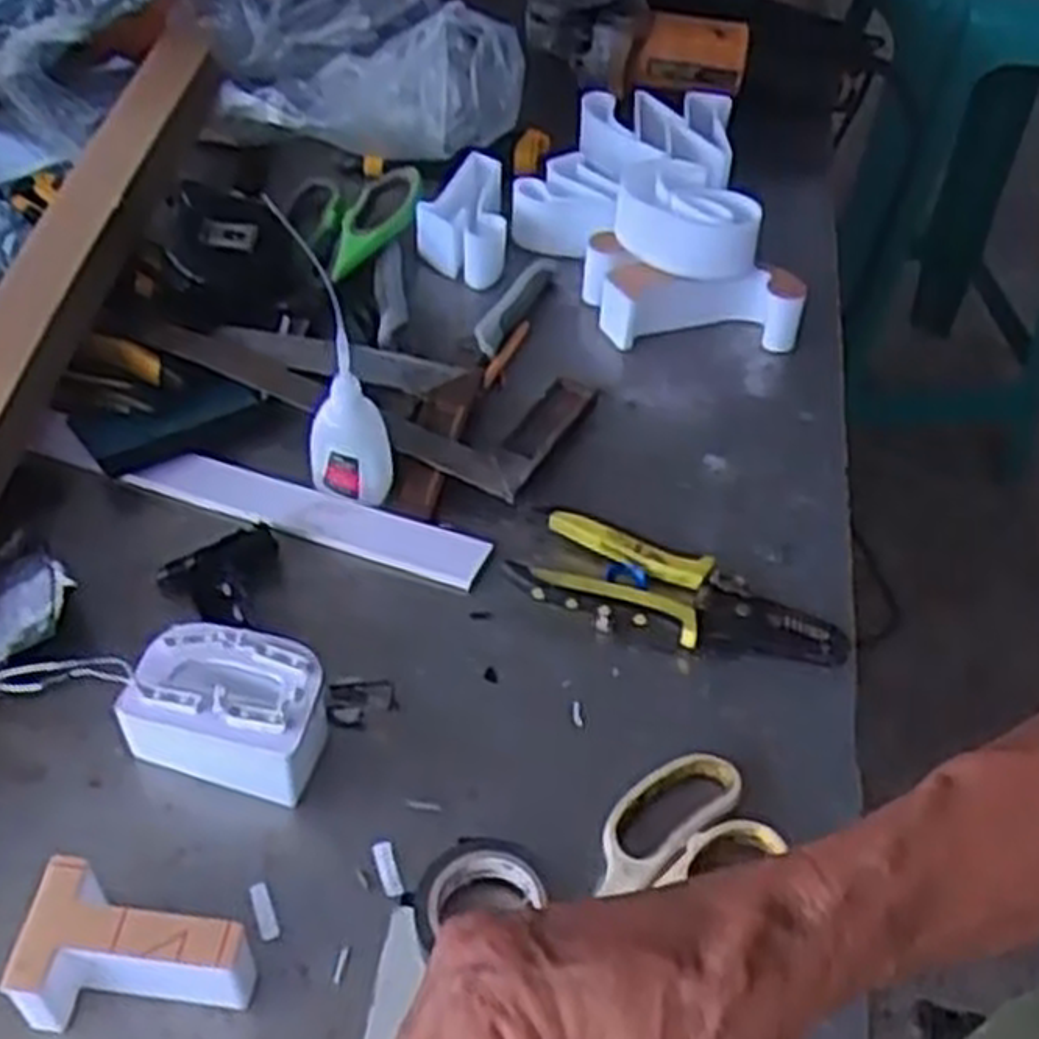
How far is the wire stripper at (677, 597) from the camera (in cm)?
62.7
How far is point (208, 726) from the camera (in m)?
0.529
